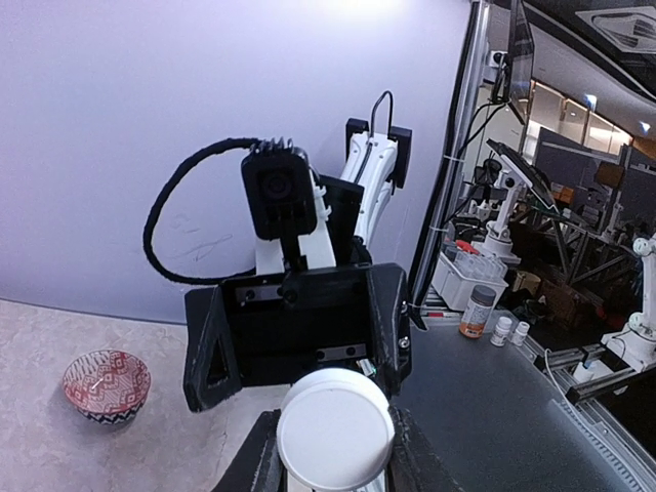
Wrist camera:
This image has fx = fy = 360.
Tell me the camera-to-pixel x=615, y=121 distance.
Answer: 395.4 cm
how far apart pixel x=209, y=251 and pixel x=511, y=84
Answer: 65.3 cm
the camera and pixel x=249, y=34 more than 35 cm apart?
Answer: yes
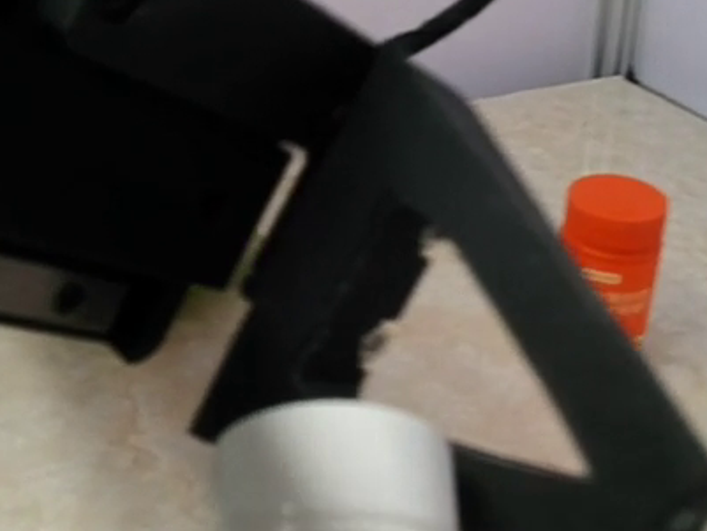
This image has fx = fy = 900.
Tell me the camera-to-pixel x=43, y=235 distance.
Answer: 11.7 cm
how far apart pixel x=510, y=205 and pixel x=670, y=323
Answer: 45.9 cm
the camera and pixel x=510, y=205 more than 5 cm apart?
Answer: yes
